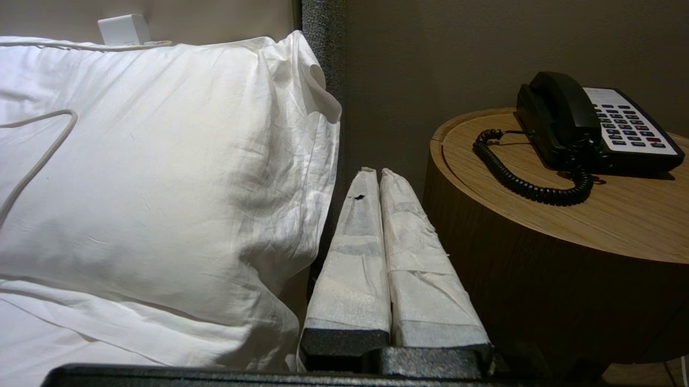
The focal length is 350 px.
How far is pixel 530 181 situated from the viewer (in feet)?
1.455

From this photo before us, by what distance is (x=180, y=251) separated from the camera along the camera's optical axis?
0.282m

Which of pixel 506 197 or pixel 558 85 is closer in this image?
pixel 506 197

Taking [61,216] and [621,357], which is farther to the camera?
[621,357]

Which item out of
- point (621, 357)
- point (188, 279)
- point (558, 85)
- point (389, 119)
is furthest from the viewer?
point (389, 119)

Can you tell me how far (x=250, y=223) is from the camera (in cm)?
32.2

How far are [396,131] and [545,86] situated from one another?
1.112 ft

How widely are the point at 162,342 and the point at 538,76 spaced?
617 mm

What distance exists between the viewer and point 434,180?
18.67 inches

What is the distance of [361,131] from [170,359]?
647mm

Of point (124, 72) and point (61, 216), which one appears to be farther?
point (124, 72)

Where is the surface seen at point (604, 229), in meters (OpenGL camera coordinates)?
(0.270, -0.033, -0.362)

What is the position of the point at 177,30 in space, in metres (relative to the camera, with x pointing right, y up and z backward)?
(-0.261, 0.261, -0.536)

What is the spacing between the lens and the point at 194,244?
11.22 inches

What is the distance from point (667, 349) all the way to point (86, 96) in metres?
0.717

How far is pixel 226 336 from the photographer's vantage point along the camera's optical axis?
0.901ft

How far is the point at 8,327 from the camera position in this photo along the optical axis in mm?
281

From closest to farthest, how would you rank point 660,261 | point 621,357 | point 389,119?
point 660,261
point 621,357
point 389,119

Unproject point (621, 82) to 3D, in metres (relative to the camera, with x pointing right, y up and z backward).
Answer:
(0.562, 0.236, -0.704)

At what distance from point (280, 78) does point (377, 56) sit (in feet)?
1.077

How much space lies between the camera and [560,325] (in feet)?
1.297

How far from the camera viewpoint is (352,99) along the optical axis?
776mm

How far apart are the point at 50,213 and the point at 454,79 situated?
70.3 centimetres
